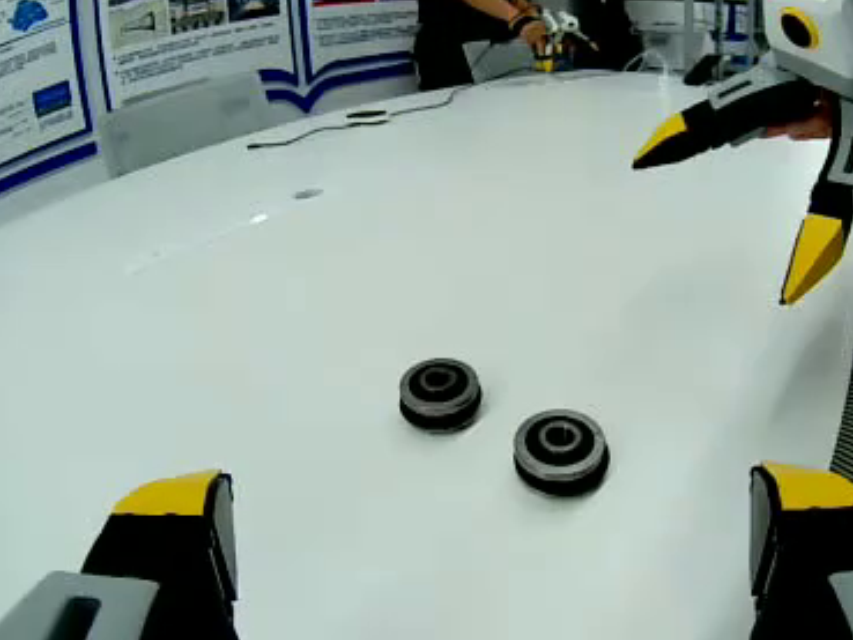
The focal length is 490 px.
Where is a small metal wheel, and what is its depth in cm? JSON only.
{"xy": [438, 389], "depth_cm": 24.3}
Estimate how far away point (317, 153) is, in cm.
79.5
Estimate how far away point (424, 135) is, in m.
0.86
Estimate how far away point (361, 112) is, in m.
1.09
